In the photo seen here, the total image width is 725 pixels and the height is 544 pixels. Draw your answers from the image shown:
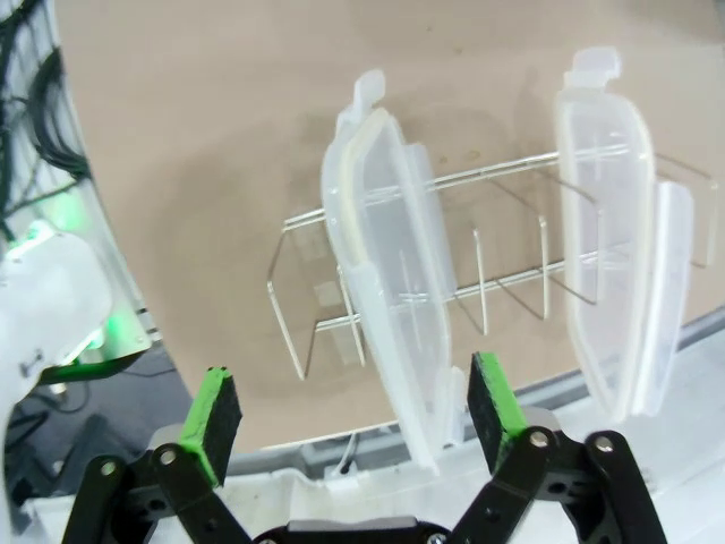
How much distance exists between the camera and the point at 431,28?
0.246 m

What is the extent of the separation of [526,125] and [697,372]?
172.0 centimetres

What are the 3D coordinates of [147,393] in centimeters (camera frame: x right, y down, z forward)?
(-82.3, 43.2, 139.6)

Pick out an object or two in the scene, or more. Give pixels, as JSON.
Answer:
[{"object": "clear lid", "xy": [386, 282]}, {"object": "wire rack", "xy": [497, 282]}]

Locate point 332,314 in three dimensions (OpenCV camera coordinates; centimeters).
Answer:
(-2.4, 2.6, 32.3)

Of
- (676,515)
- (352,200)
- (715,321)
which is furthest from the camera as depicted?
(715,321)

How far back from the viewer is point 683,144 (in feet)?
0.917

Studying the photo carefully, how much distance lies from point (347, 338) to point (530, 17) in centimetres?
29.0

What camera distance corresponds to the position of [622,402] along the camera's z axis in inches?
7.15

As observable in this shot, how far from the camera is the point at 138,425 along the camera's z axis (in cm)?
145.2

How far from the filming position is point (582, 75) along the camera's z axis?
0.585ft

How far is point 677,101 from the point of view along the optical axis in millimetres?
264

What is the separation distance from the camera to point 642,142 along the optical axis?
0.132m

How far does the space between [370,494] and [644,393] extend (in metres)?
1.396

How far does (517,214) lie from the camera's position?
29.9cm

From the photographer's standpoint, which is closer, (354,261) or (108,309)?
(354,261)

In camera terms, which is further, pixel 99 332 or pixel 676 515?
pixel 676 515

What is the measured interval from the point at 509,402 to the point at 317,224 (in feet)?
0.707
